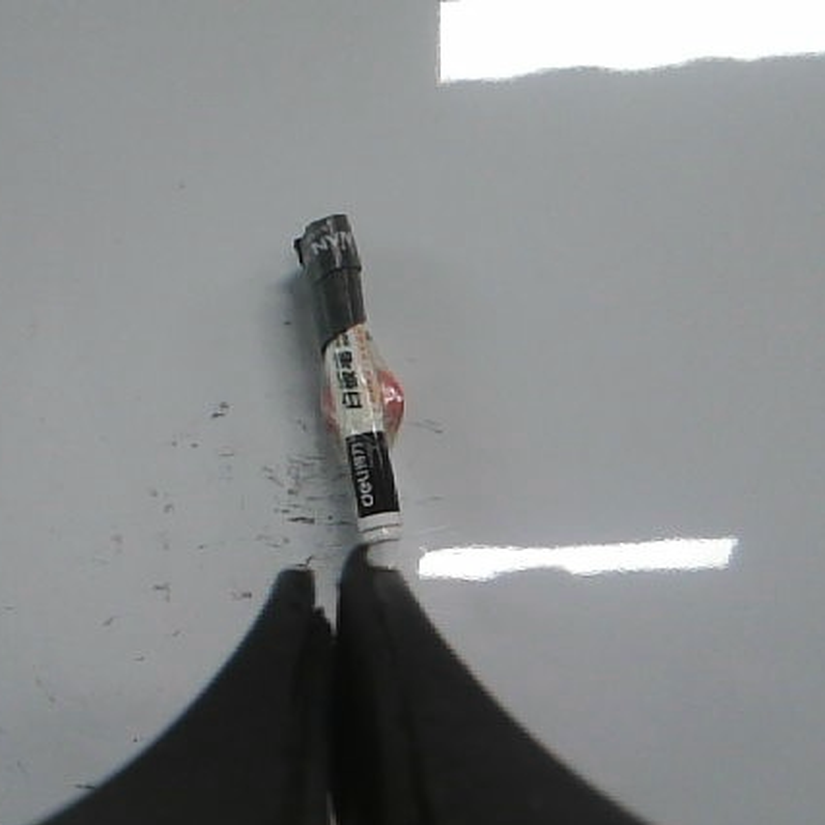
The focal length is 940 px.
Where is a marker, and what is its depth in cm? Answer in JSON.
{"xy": [362, 400], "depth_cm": 31.9}
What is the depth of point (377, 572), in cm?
12.3
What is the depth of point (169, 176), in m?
0.367
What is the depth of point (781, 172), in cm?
36.5
